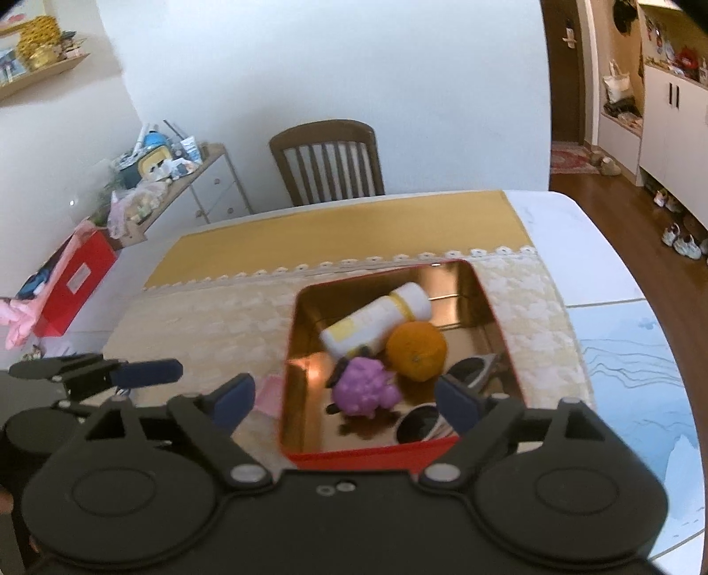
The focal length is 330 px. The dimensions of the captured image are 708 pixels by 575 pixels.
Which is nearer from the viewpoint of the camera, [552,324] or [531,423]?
[531,423]

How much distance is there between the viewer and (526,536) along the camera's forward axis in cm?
3.6

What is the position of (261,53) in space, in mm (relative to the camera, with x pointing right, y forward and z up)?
(-300, 889, 875)

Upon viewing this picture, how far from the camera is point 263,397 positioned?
0.323 m

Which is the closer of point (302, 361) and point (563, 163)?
point (302, 361)

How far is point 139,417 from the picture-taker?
7.2 centimetres

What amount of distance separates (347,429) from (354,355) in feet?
0.223

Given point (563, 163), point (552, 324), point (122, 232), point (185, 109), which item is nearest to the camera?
point (552, 324)

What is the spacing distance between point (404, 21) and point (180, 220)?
0.984m

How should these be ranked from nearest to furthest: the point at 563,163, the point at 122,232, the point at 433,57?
the point at 122,232, the point at 433,57, the point at 563,163

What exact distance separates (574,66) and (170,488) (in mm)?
3230

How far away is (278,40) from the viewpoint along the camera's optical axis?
0.853 metres

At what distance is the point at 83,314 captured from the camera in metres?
0.586

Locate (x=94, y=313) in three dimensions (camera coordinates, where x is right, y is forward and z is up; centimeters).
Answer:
(-55.4, 56.9, -2.6)

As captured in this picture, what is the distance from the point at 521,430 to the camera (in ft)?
0.255

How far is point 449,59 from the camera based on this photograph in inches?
33.47

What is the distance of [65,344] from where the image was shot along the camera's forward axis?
523mm

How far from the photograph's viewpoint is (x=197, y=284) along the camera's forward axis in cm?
51.6

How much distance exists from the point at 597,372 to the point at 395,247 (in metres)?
0.308

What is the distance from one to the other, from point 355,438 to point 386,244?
11.06 inches

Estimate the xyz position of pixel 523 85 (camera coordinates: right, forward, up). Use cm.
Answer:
(62.9, 85.7, 77.2)

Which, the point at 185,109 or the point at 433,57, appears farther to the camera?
the point at 185,109

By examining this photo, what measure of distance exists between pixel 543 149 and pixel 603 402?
1175 mm
